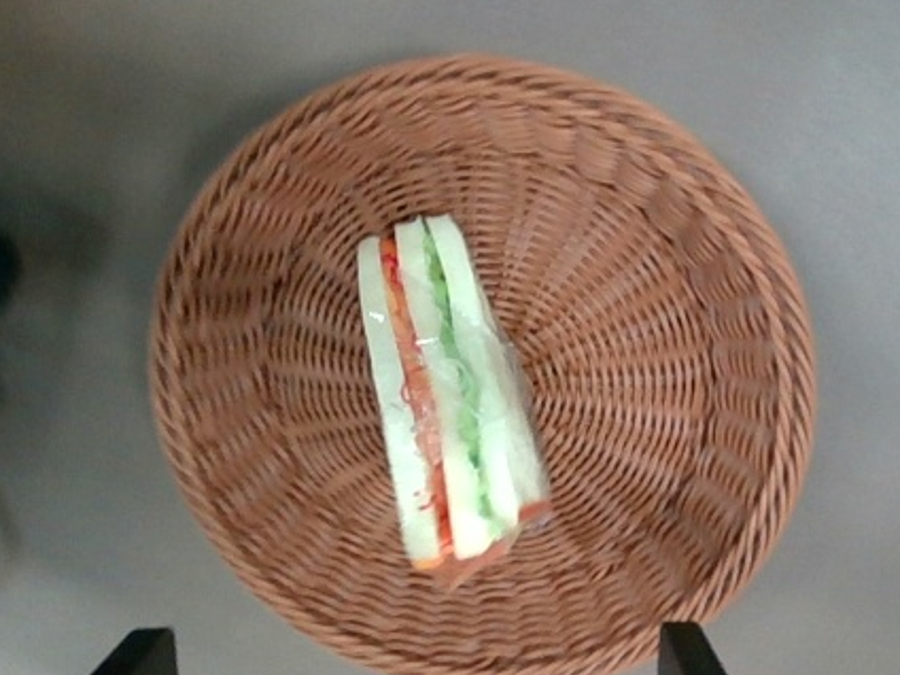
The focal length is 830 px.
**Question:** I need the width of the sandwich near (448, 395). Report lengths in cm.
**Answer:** Probably around 5.8cm.

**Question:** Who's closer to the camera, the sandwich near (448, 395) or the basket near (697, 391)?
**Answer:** The sandwich, by the look of it.

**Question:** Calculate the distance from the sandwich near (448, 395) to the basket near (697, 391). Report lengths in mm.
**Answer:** My estimate is 130mm.

